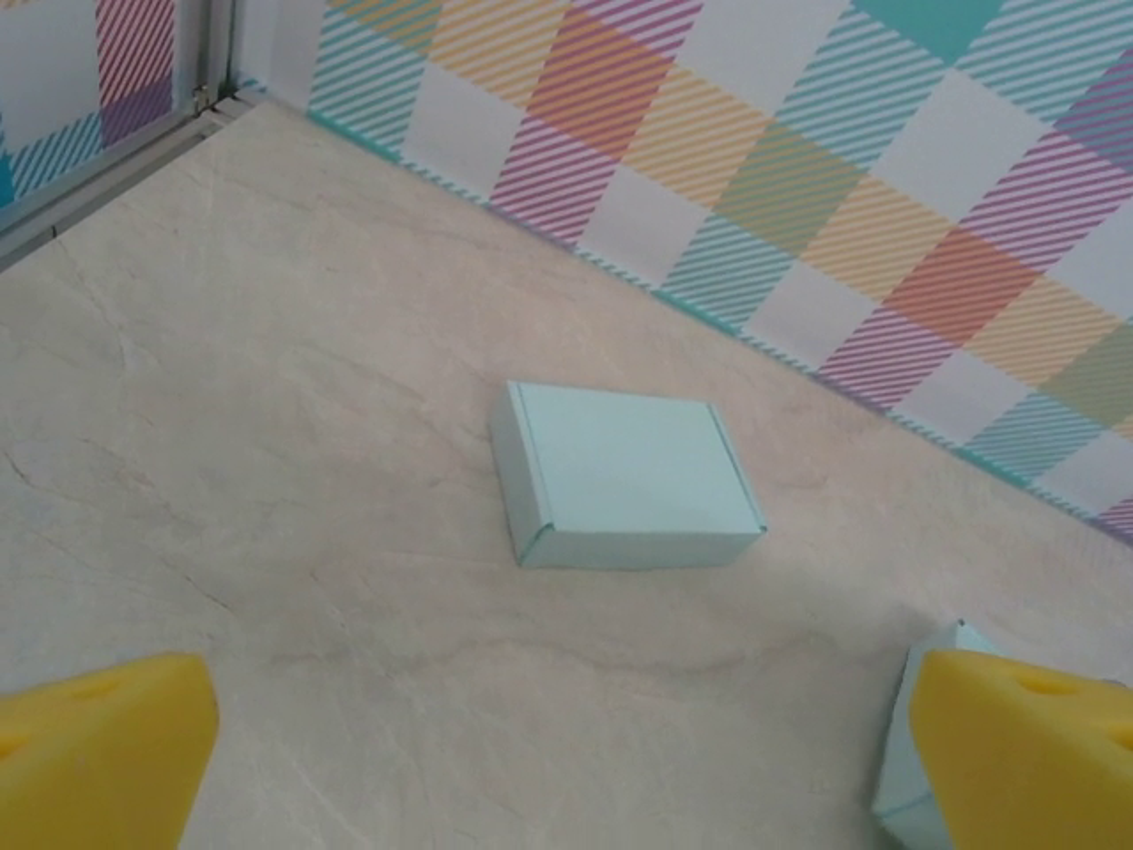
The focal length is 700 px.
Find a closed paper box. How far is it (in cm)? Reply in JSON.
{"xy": [629, 480], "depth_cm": 40.3}
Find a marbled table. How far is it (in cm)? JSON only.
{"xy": [268, 445], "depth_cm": 36.9}
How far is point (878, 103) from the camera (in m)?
0.508
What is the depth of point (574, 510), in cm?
37.2
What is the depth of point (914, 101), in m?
0.503
